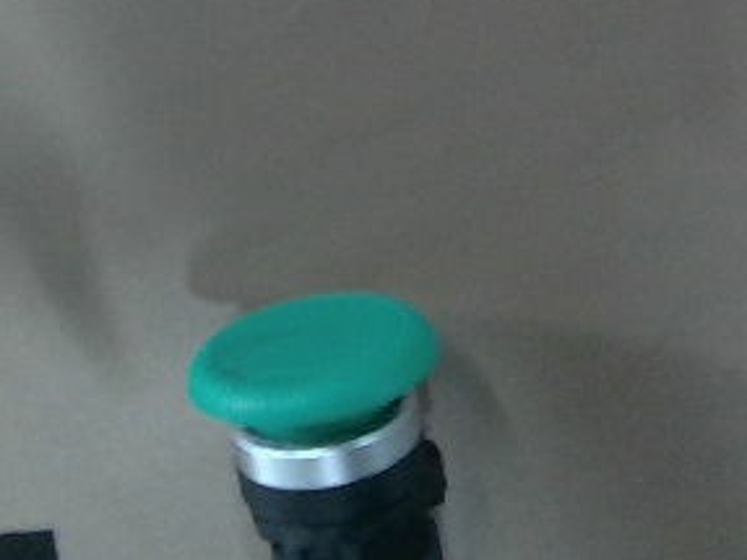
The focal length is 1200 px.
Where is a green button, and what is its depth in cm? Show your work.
Pixel: (311, 368)
Opposite edges: (188, 390), (437, 348)
Apparent size = sqrt((437 - 188)**2 + (390 - 348)**2) = 253 px
Real size ~ 3.7 cm
Depth = focal length * real size / apparent size = 1200 * 3.7 / 253 = 17.5 cm
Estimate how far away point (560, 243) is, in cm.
20.5
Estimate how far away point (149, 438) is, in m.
0.21
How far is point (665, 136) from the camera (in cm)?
20.4
